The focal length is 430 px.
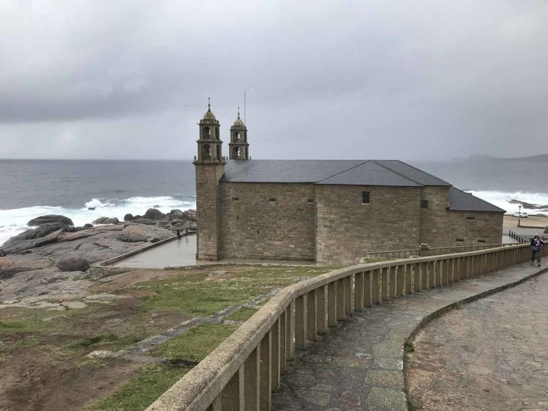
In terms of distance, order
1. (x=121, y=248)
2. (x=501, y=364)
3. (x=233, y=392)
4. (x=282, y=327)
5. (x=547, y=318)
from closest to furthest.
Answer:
(x=233, y=392) → (x=282, y=327) → (x=501, y=364) → (x=547, y=318) → (x=121, y=248)

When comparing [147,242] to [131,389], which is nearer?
[131,389]

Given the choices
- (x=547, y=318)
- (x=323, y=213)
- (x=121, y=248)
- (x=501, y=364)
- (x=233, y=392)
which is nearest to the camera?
(x=233, y=392)

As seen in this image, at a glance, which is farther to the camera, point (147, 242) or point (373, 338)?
point (147, 242)

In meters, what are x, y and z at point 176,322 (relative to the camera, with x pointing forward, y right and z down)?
(8.82, -1.99, 2.38)

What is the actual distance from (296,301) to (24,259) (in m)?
35.7

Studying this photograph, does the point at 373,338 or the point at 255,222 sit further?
the point at 255,222

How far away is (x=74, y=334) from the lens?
849 centimetres

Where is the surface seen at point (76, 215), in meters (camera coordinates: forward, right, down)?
(69.19, -31.56, 1.67)

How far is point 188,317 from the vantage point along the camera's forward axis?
9133mm

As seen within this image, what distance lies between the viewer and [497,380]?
5.15m

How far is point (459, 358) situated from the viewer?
18.9 feet

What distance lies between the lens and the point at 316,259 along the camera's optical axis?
28328mm

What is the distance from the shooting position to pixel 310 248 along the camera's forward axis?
2945 centimetres

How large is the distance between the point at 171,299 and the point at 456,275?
7.93 meters

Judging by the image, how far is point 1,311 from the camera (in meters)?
11.9

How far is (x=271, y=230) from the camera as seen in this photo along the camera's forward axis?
30.2 metres

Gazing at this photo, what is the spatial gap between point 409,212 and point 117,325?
20593mm

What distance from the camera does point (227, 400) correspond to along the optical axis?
3.05m

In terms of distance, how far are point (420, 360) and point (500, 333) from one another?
2.61 metres

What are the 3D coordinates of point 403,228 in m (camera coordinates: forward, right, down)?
(26.25, 7.86, 1.41)

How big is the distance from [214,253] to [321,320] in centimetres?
2542

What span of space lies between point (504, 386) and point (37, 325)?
9.13 metres
